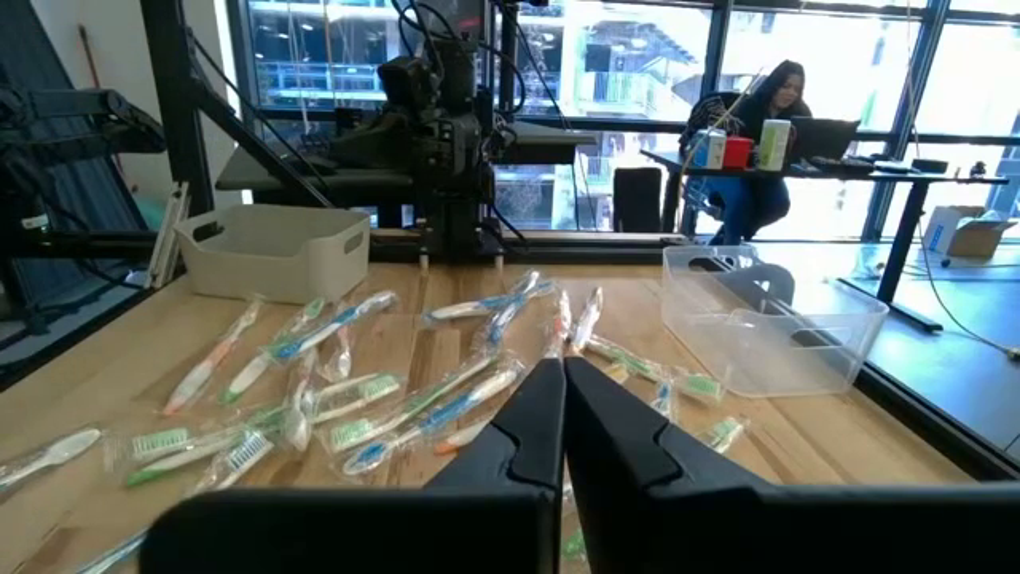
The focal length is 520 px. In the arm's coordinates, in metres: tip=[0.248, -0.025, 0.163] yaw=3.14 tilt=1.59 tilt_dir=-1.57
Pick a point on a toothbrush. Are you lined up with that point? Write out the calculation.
Toothbrush: at (188, 388)
Where the gripper would land, going straight down: below the image
Gap right in the image ~ -0.269 m
Gap up in the image ~ 0.260 m
Image right, in the arm's axes = (cos(yaw), sin(yaw)) = (cos(3.14), sin(3.14)) = (-1.000, 0.002)
Image up, in the arm's axes = (-sin(yaw), cos(yaw)) = (-0.002, -1.000)
Move = gap right * image right + gap up * image up = -0.269 * (-1.000, 0.002) + 0.260 * (-0.002, -1.000) = (0.268, -0.261) m
Target = tip + move = (0.248, -0.025) + (0.268, -0.261) = (0.516, -0.286) m
Length of the move = sqrt(0.268**2 + (-0.261)**2) = 0.374 m
Lined up (within 0.02 m)? 0.374 >= 0.02, so no
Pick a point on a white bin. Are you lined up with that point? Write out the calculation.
White bin: at (773, 351)
Where the gripper would land, going straight down: below the image
Gap right in the image ~ 0.205 m
Gap up in the image ~ 0.288 m
Image right, in the arm's axes = (cos(yaw), sin(yaw)) = (cos(3.14), sin(3.14)) = (-1.000, 0.002)
Image up, in the arm's axes = (-sin(yaw), cos(yaw)) = (-0.002, -1.000)
Move = gap right * image right + gap up * image up = 0.205 * (-1.000, 0.002) + 0.288 * (-0.002, -1.000) = (-0.206, -0.288) m
Target = tip + move = (0.248, -0.025) + (-0.206, -0.288) = (0.042, -0.313) m
Length of the move = sqrt((-0.206)**2 + (-0.288)**2) = 0.354 m
Lined up (within 0.02 m)? 0.354 >= 0.02, so no
